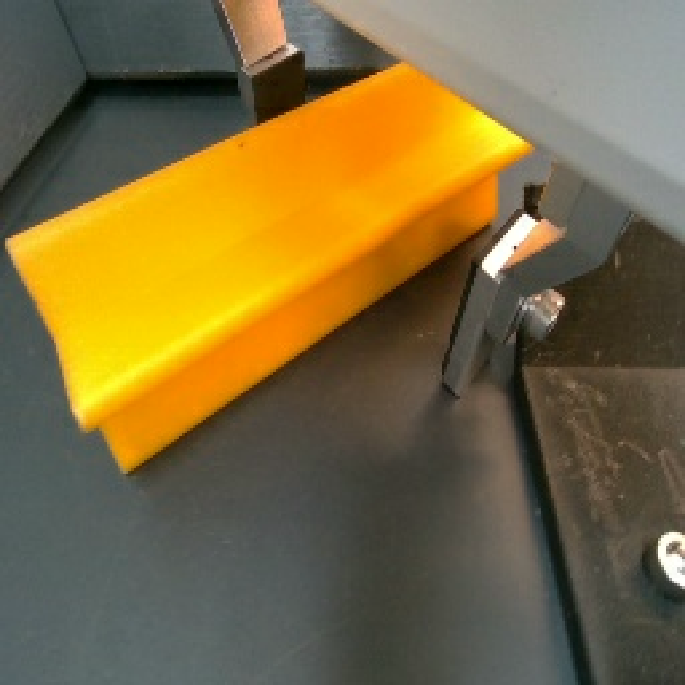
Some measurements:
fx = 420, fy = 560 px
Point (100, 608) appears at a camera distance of 0.100m.
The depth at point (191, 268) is 0.113m.
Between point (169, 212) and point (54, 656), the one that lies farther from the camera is point (169, 212).
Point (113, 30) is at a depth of 0.232m.
